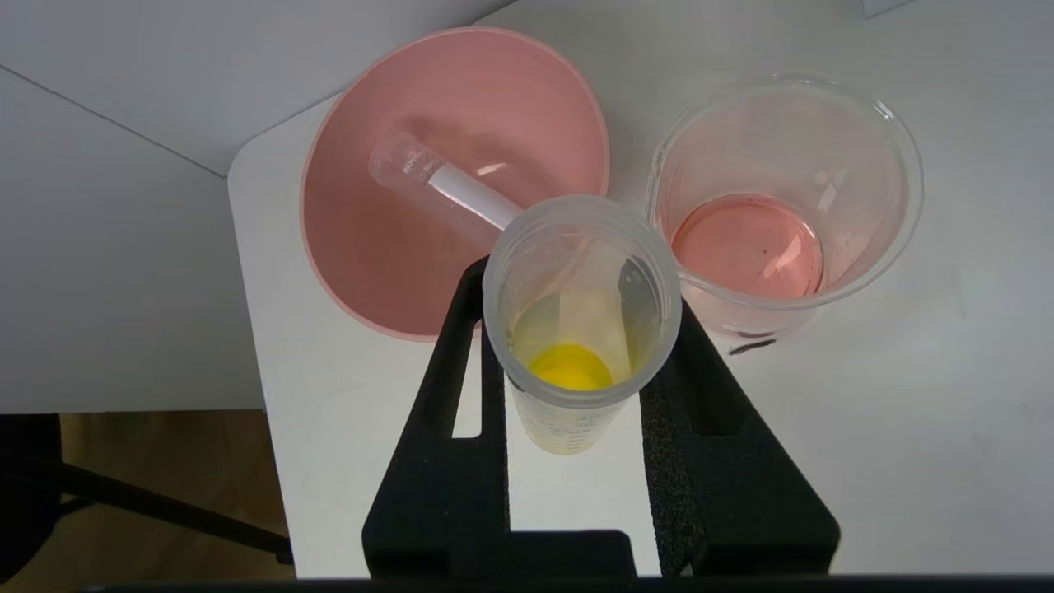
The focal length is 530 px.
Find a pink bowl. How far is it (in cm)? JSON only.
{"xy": [478, 89], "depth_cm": 28.1}
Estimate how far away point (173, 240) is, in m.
0.435
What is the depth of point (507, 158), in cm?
30.2
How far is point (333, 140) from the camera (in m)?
0.268
